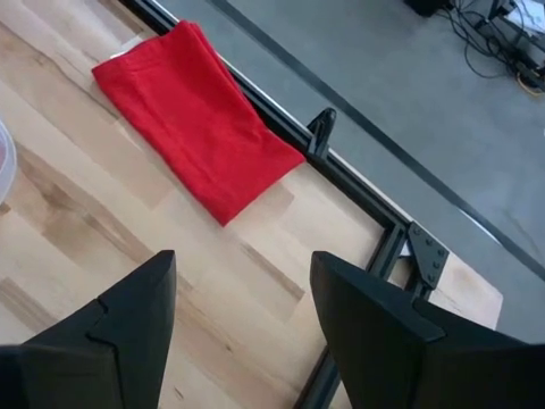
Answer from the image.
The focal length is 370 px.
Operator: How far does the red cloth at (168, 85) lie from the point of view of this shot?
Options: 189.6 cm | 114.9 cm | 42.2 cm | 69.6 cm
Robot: 42.2 cm
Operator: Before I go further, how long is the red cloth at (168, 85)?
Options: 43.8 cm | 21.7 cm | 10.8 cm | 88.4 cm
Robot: 21.7 cm
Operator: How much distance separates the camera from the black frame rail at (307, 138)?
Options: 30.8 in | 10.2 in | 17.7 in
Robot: 17.7 in
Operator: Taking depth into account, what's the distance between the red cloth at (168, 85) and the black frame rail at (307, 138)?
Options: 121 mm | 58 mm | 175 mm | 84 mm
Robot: 175 mm
